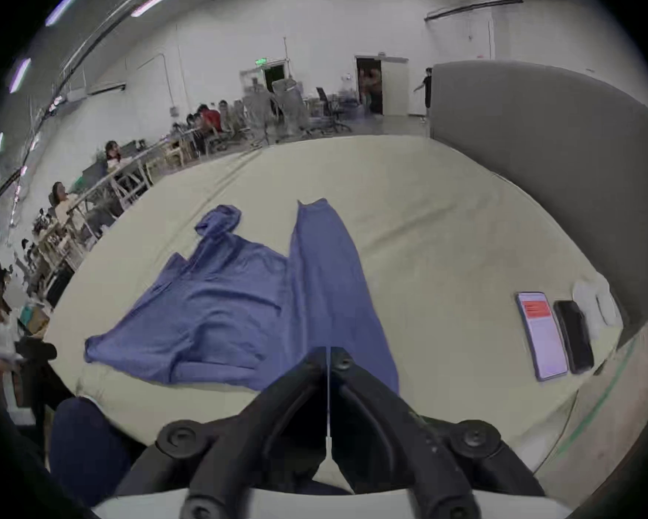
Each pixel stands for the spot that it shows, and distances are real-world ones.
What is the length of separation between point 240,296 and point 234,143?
17.328 ft

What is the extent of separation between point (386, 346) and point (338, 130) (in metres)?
4.451

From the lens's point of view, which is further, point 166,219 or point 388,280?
point 166,219

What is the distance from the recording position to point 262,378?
0.782 feet

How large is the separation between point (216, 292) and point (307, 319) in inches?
7.04

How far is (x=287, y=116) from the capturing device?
2.591 metres

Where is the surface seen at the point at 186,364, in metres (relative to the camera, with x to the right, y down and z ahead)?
(-0.211, 0.160, 0.252)

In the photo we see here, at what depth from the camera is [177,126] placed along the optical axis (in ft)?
13.984

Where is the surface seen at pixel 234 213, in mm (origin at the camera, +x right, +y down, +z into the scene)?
(-255, -129, 557)

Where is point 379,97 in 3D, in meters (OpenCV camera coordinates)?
(1.542, -4.631, 4.708)

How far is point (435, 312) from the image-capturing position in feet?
0.929

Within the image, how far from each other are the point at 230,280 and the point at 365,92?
6519 millimetres

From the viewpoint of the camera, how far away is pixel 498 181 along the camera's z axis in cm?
57.4

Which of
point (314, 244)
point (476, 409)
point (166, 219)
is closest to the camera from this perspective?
point (476, 409)

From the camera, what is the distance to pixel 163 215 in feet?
2.288

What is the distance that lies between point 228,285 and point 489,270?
1.603 ft

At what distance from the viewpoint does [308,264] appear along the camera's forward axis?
1.214 ft

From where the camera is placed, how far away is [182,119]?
4547 mm

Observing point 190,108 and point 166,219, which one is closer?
point 166,219

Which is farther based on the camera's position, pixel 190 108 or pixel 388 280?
pixel 190 108

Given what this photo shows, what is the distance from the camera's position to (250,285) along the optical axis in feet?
1.170

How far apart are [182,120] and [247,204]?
7045 millimetres

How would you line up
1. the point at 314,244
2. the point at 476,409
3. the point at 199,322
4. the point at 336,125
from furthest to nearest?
the point at 336,125 → the point at 314,244 → the point at 199,322 → the point at 476,409
